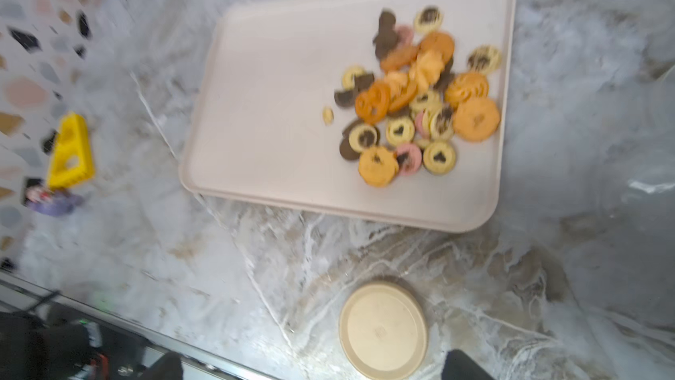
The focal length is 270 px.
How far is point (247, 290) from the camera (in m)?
0.321
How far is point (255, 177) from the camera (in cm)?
34.4
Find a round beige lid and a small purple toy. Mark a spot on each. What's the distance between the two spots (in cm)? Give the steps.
Round beige lid: at (382, 327), depth ~ 24.8 cm
Small purple toy: at (55, 204), depth ~ 43.8 cm
Offset across the image ~ 49.6 cm
Depth offset = 43.8 - 24.8 = 19.0 cm
Distance = sqrt(offset across the image**2 + depth offset**2) = sqrt(49.6**2 + 19.0**2) = 53.1 cm
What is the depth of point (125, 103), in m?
0.461
